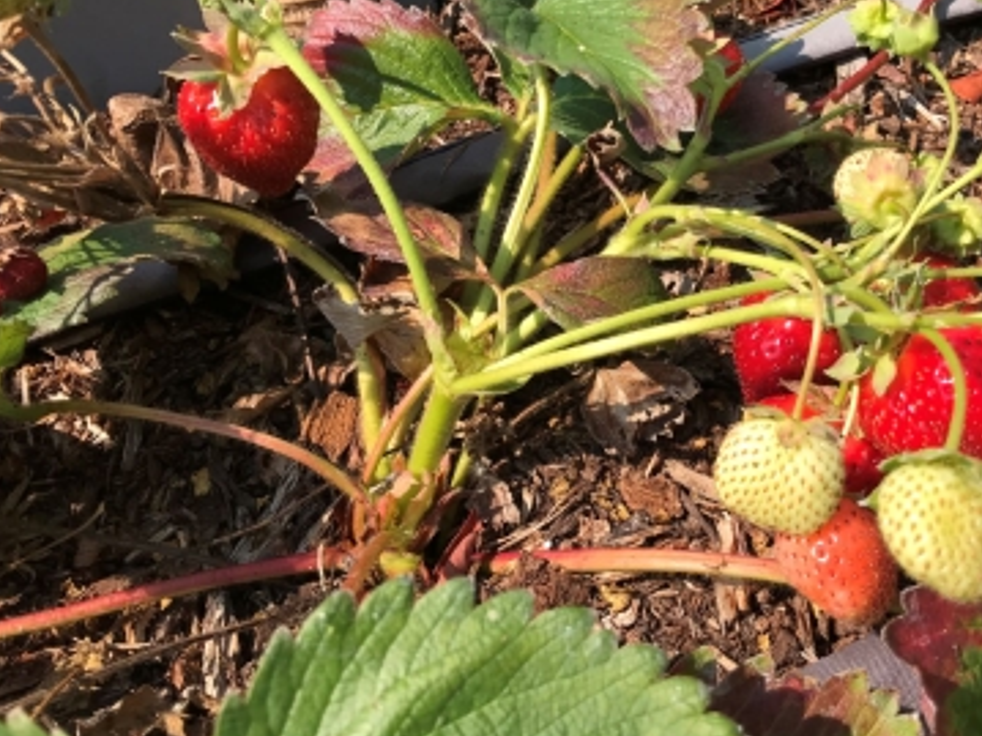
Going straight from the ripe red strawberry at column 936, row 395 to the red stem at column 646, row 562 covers 7.5 centimetres.
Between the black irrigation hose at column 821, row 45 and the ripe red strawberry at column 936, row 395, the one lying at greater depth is the black irrigation hose.
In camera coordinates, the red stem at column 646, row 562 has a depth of 38.8 centimetres.
